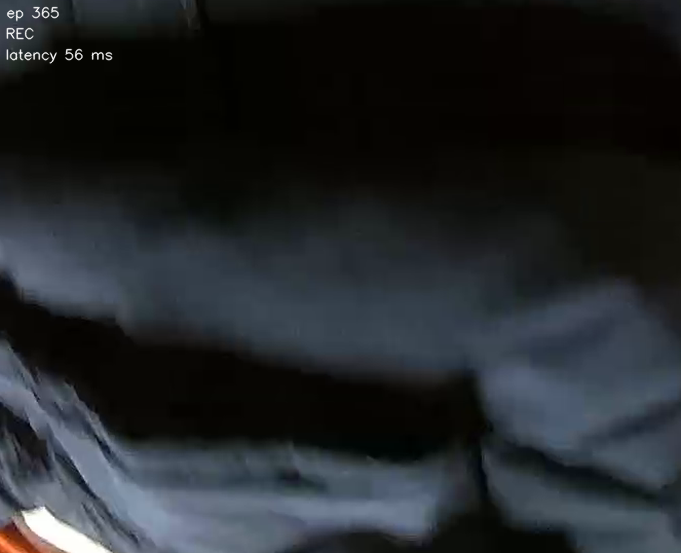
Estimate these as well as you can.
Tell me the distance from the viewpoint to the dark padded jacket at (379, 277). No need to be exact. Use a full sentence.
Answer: The distance between the camera and the dark padded jacket at (379, 277) comes out to 21 centimetres.
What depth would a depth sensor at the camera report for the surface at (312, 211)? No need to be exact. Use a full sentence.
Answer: Along the camera's viewing axis, the surface at (312, 211) is 21 centimetres out.
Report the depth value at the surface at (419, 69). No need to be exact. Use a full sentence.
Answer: The image puts the surface at (419, 69) at a depth of 24 centimetres.
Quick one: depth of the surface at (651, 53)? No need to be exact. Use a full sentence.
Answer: The surface at (651, 53) sits 21 centimetres from the camera.
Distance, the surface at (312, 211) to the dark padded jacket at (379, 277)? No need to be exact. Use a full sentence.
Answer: The surface at (312, 211) and the dark padded jacket at (379, 277) are 3 centimetres apart.
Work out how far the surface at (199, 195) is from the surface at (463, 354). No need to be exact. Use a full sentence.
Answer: The distance of the surface at (199, 195) from the surface at (463, 354) is about 11 centimetres.
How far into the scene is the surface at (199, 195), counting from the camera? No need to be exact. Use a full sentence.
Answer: The surface at (199, 195) appears at a camera distance of 22 centimetres.
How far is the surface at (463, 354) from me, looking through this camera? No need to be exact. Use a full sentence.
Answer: Measured from the camera, the surface at (463, 354) is 22 centimetres away.
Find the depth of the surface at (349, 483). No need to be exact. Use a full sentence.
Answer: The image puts the surface at (349, 483) at a depth of 23 centimetres.
